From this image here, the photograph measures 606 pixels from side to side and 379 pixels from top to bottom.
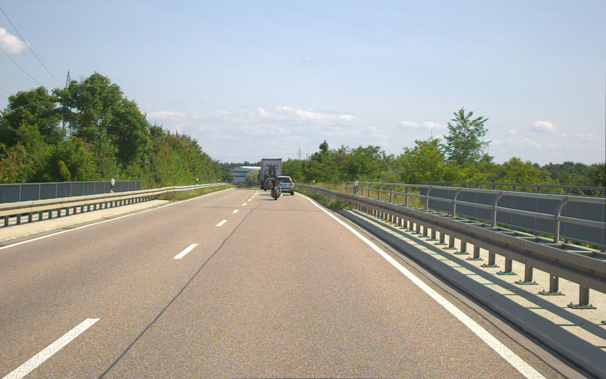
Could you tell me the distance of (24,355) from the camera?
29.2 ft

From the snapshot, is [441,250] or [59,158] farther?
[59,158]

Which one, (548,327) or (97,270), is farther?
(97,270)

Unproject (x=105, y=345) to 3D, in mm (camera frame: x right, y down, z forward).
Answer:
(-1711, 1390, 9459)

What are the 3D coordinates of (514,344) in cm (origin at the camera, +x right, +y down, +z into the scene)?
(189, 140, 956)

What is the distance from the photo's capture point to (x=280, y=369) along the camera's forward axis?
8314 millimetres

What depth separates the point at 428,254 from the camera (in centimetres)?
1893

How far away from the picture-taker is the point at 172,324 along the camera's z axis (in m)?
10.9

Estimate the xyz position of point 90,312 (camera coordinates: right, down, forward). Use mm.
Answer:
(-2261, 1352, 11593)

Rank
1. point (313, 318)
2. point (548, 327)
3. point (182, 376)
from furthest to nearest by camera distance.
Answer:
point (313, 318), point (548, 327), point (182, 376)

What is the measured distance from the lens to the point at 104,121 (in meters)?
68.5

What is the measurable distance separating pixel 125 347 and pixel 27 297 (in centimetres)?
399

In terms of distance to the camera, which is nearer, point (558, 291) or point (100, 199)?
point (558, 291)

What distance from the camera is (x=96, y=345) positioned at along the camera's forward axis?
9372mm

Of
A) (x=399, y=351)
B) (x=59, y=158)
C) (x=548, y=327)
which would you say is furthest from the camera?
(x=59, y=158)

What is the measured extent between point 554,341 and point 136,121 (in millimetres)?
67392

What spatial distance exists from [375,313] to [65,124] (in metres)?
63.6

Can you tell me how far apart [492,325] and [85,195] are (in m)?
26.3

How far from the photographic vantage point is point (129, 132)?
76029mm

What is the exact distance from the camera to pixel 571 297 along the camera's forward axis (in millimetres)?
12600

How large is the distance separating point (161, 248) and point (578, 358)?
43.6ft

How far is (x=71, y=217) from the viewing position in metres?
31.5

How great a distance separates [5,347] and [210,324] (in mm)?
2211
